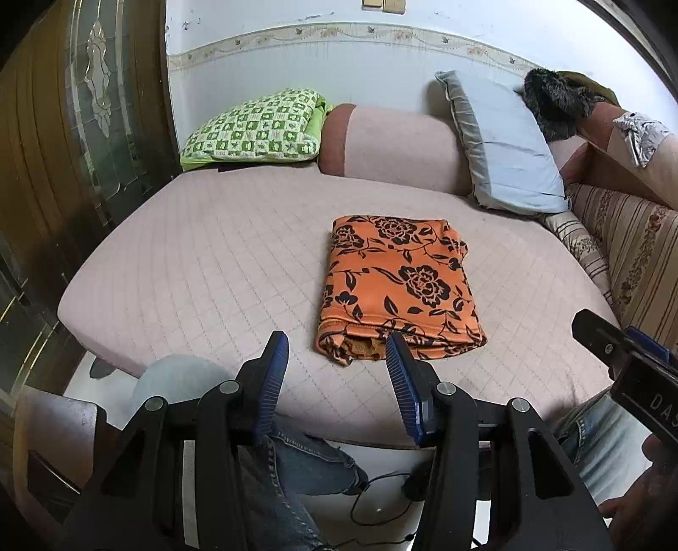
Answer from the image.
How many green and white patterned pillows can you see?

One

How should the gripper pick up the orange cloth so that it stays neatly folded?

Grip all the folded layers together along one edge and lift slowly, keeping it level.

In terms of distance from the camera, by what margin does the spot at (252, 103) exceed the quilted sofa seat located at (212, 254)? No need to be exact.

roughly 29cm

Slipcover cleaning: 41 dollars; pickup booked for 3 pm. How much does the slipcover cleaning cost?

41 dollars

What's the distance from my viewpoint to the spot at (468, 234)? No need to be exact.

roughly 60cm

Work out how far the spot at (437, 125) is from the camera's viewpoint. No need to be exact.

roughly 76cm

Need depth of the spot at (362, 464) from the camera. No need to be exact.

roughly 57cm

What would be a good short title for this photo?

Folded cloth on a sofa

